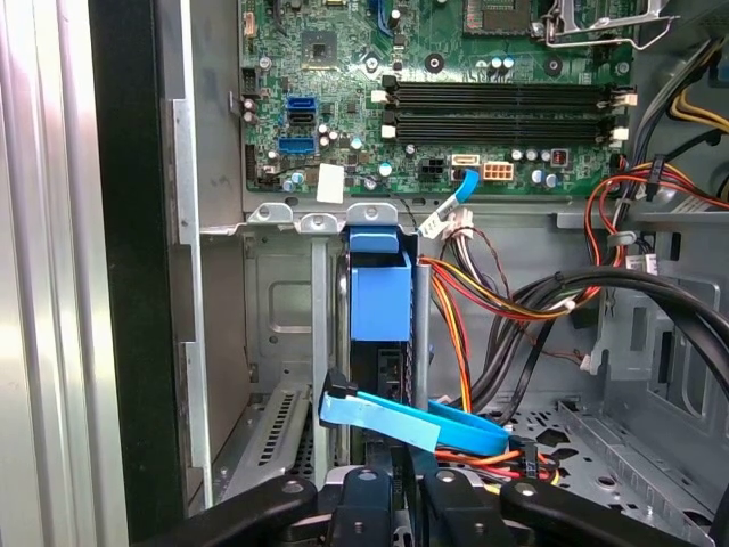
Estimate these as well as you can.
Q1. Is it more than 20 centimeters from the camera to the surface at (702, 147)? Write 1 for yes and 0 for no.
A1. 1

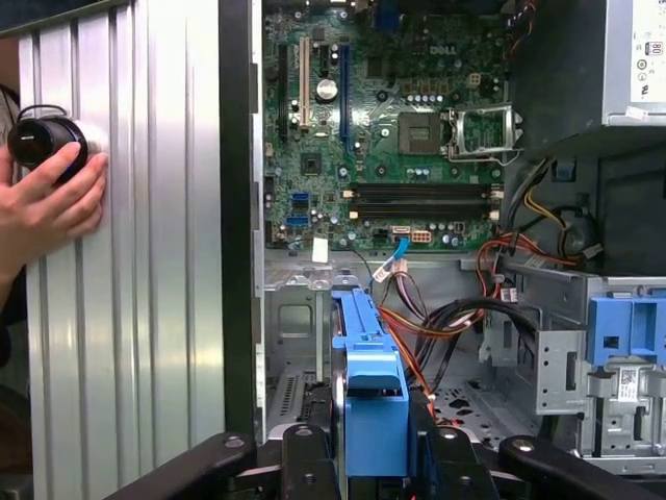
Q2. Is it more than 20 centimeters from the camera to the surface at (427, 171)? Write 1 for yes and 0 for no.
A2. 1

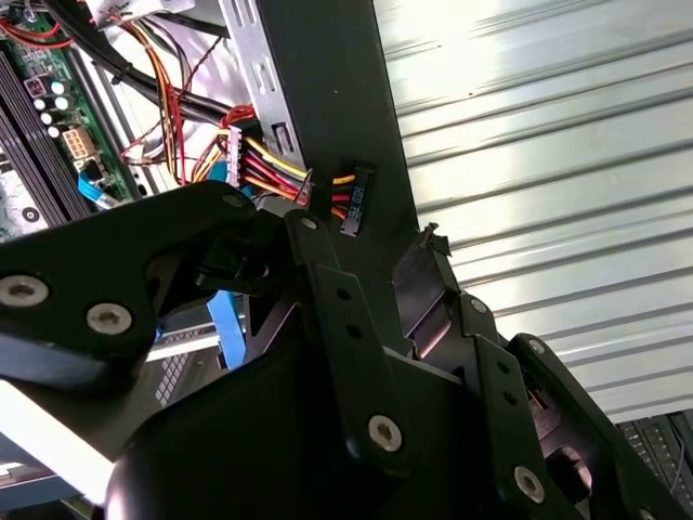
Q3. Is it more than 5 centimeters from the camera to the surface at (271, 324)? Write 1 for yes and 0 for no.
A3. 1

